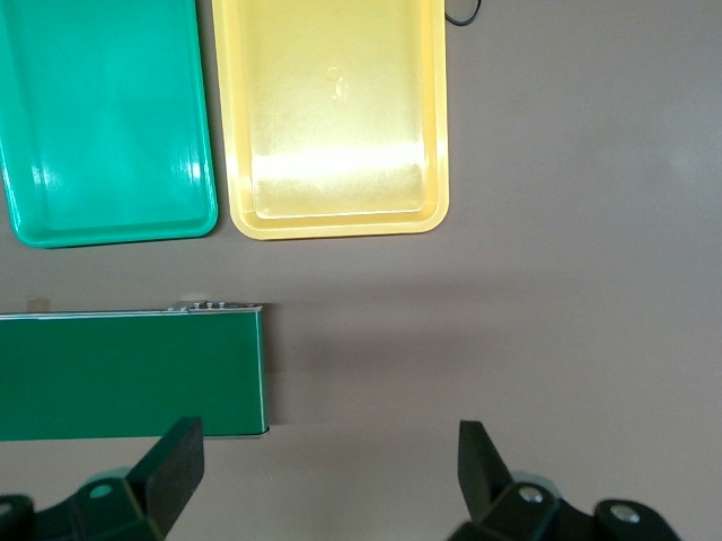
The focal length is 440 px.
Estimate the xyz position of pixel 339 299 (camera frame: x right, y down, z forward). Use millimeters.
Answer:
(-32, 35, 567)

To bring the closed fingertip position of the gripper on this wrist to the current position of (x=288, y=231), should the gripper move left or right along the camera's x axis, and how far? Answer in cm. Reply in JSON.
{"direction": "left", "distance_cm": 8.1}

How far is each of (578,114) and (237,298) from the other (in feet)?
1.606

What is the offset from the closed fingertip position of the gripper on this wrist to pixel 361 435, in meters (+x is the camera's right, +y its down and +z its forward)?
(0.008, 0.163, 0.428)

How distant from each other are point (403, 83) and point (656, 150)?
1.083ft

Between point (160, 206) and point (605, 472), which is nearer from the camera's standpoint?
point (160, 206)

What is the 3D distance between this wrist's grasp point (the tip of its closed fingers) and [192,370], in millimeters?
398

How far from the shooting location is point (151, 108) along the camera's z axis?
0.534 metres

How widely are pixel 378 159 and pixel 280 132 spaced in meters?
0.126

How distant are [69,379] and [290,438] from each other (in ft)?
0.915

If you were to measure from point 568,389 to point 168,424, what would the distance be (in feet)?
1.685

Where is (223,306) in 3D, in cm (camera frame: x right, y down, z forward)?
(-16.6, 4.0, 51.7)

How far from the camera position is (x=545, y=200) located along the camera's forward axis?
0.553m

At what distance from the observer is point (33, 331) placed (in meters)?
0.499

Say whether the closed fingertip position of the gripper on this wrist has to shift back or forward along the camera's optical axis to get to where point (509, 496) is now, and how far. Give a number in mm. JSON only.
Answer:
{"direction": "back", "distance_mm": 59}

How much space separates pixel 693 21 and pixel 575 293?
0.356 m

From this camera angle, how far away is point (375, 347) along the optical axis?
1.890 feet

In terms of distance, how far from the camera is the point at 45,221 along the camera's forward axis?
1.806ft

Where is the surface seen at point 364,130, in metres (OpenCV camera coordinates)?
(0.001, -0.176, 0.540)

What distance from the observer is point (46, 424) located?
513 mm

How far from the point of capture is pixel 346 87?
1.746 ft

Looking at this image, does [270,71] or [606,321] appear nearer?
[270,71]

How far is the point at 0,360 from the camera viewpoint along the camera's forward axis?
50.3cm

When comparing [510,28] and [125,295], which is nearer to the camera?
[510,28]

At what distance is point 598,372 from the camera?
0.584 meters
